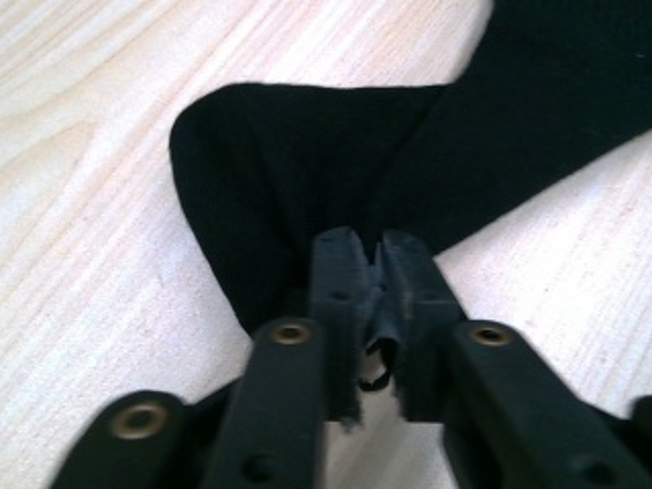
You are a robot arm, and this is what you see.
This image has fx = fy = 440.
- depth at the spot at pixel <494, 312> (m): 0.114
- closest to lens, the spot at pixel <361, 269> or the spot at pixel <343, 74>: spot at pixel <361, 269>
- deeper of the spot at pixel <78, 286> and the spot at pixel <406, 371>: spot at pixel <78, 286>
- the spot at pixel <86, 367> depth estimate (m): 0.111
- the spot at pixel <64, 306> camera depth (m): 0.116
